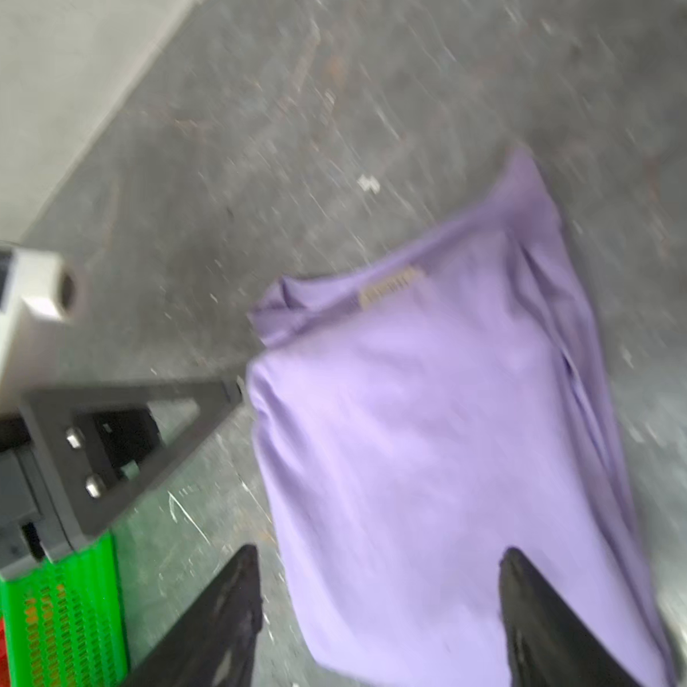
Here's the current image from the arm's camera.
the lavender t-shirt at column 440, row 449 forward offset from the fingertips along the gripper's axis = 3 in
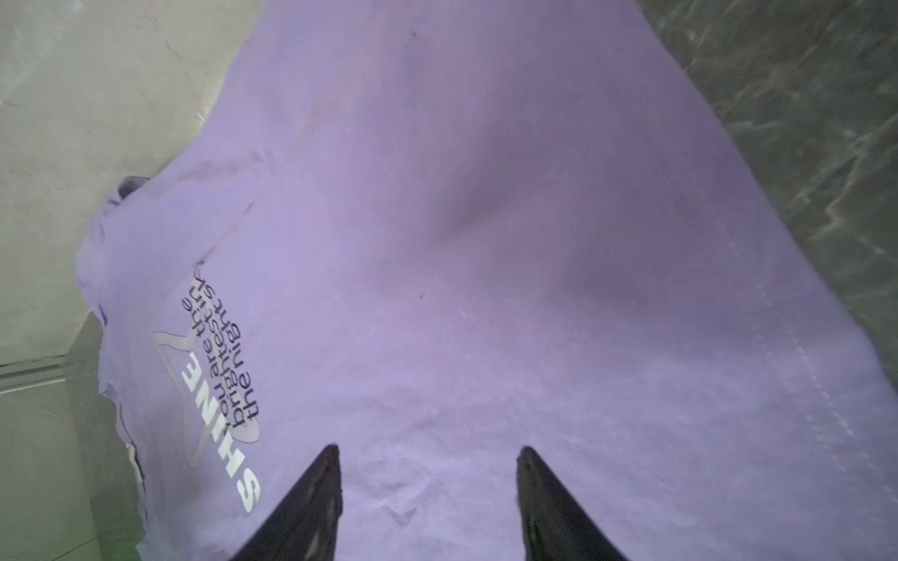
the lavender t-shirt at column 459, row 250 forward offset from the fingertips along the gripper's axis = 3 in
